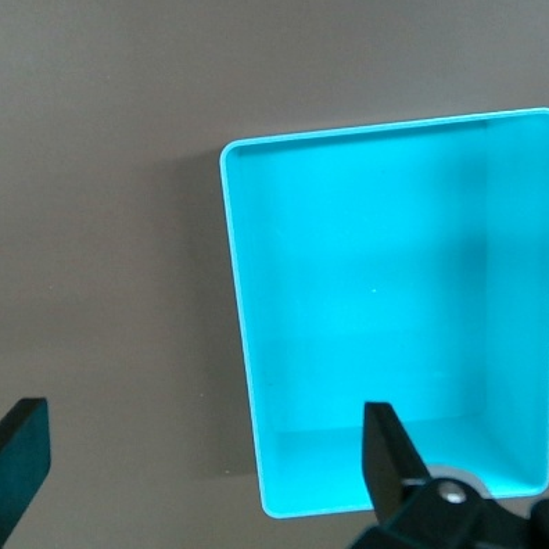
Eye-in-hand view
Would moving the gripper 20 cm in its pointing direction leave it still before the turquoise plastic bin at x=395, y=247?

Yes.

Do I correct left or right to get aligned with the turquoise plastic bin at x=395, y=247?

Right.

